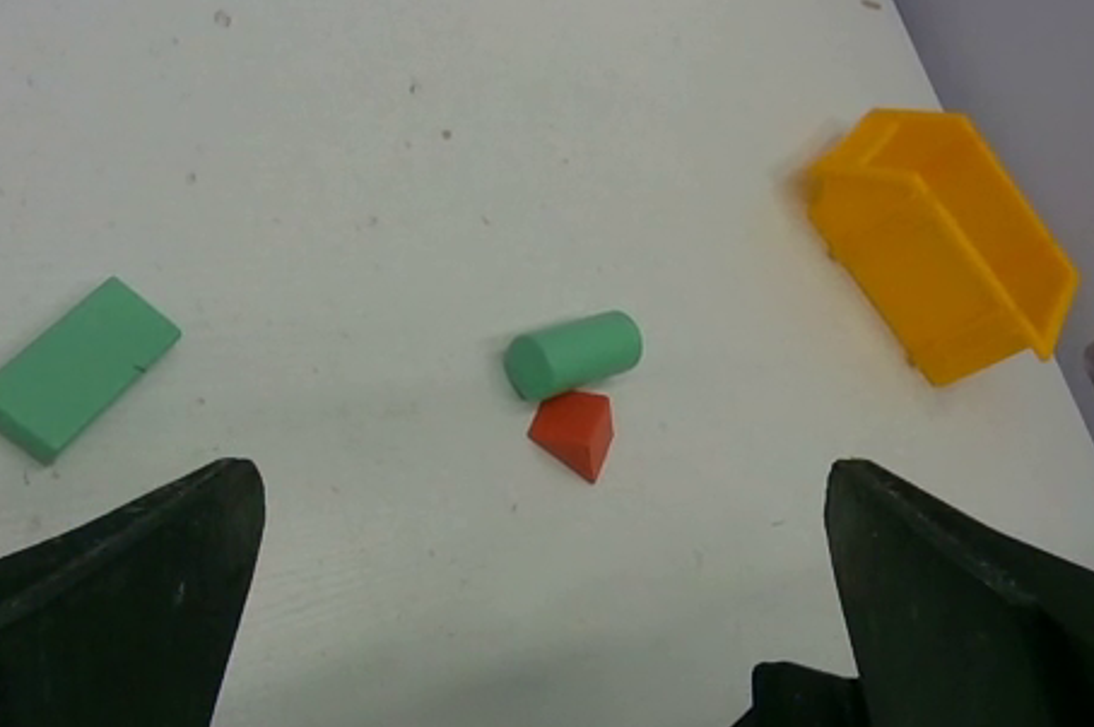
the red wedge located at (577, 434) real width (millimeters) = 37
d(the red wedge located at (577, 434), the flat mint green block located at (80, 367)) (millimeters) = 195
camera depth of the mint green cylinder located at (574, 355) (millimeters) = 406
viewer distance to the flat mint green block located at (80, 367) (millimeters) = 294
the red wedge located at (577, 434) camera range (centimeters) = 40.9
